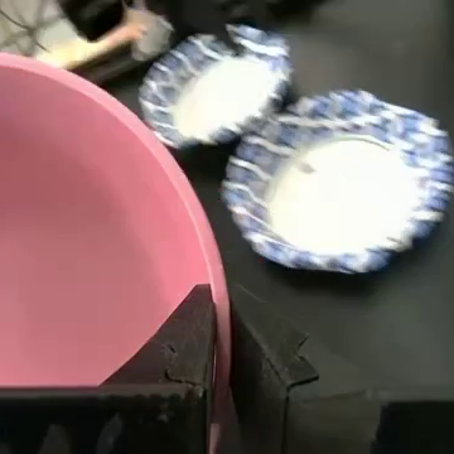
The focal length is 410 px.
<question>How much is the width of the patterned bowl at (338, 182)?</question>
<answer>Close to 18 cm.</answer>
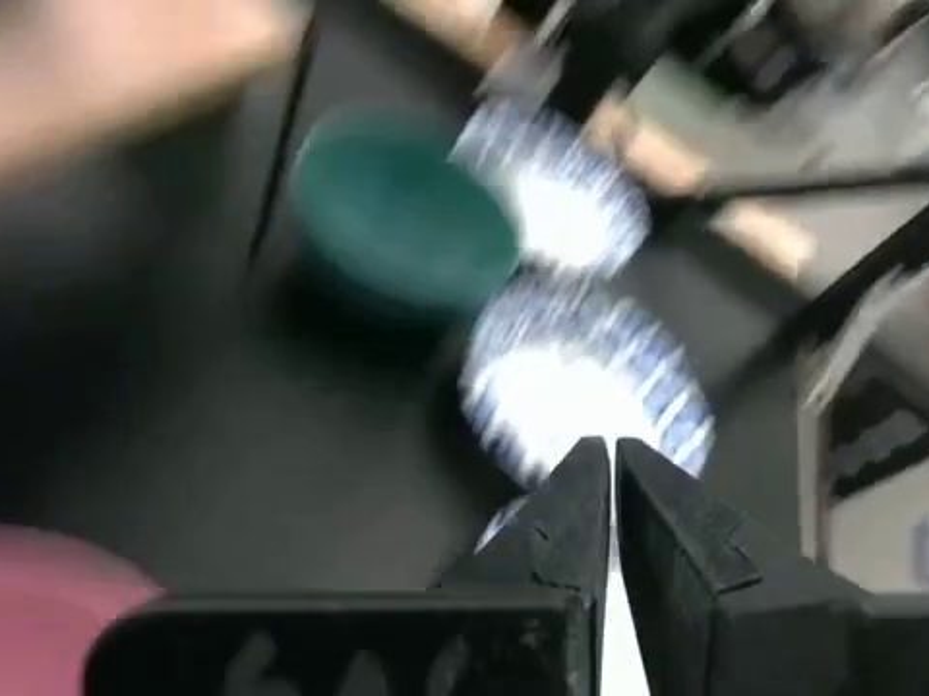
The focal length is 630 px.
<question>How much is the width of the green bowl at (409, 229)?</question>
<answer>Close to 14 cm.</answer>
